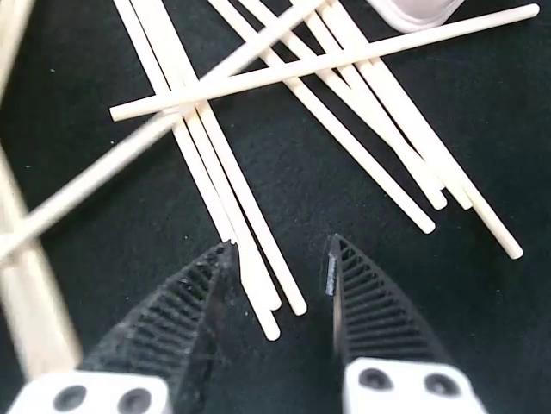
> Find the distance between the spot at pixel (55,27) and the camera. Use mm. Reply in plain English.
Close to 159 mm.
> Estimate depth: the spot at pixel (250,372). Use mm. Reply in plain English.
Somewhere near 164 mm.
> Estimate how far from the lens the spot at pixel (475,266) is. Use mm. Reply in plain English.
Around 175 mm.
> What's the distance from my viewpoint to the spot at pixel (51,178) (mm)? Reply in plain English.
I'd say 158 mm.
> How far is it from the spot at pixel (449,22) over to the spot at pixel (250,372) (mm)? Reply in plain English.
It comes to 176 mm.
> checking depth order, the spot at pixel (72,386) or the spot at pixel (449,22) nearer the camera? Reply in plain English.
Pretty sure it's the spot at pixel (72,386).
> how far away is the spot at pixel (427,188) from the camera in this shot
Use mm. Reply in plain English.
I'd say 166 mm.
